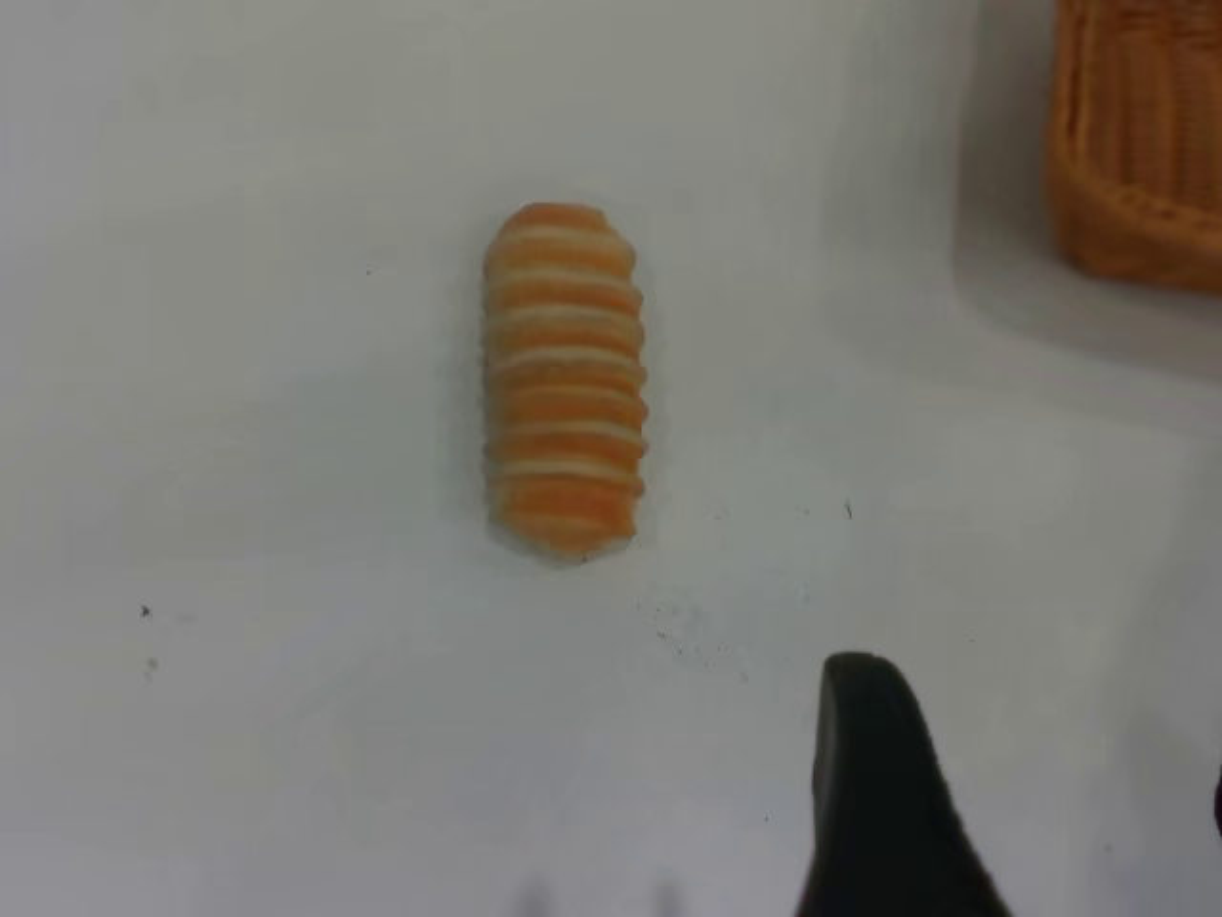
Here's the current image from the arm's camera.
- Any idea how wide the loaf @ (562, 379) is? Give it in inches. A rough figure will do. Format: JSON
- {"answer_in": 2}
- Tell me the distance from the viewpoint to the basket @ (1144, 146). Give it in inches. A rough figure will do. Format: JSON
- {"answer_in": 20}
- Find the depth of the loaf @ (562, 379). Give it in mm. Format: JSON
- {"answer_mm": 412}
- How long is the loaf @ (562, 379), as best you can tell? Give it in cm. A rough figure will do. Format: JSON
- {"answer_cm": 14}
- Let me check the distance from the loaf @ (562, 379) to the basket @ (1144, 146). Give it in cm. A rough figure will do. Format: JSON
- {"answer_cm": 28}
